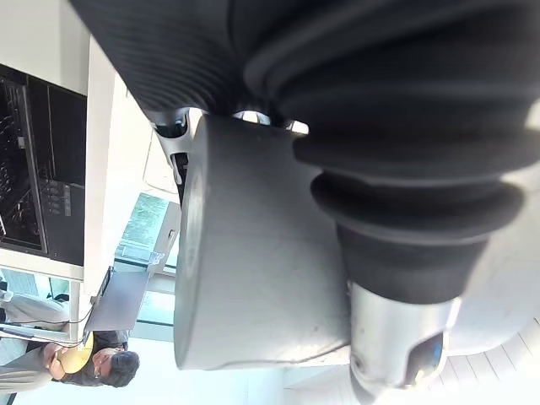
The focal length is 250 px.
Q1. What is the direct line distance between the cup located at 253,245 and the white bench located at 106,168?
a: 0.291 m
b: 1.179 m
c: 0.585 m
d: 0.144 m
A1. c

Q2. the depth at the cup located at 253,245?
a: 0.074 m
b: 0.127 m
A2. a

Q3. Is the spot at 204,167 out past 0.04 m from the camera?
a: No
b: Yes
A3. b

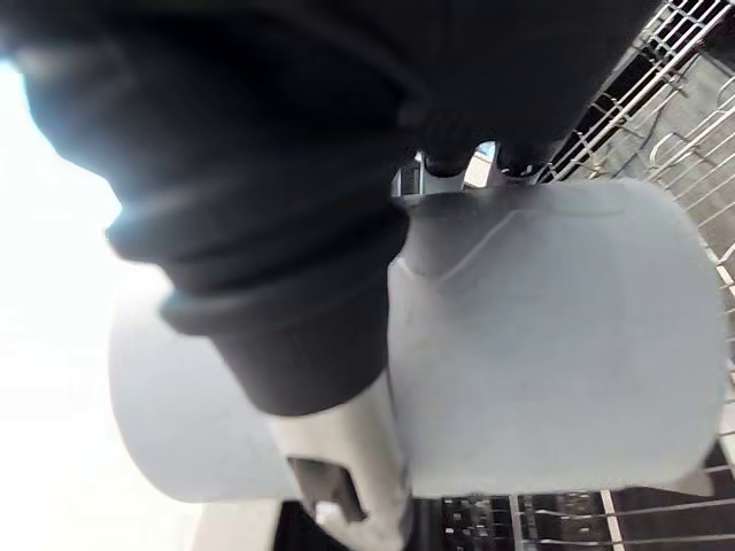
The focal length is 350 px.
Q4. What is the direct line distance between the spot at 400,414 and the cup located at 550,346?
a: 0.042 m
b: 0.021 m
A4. a

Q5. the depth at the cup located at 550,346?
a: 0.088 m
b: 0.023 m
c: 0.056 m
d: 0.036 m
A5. a

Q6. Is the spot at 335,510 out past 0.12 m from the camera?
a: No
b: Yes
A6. a

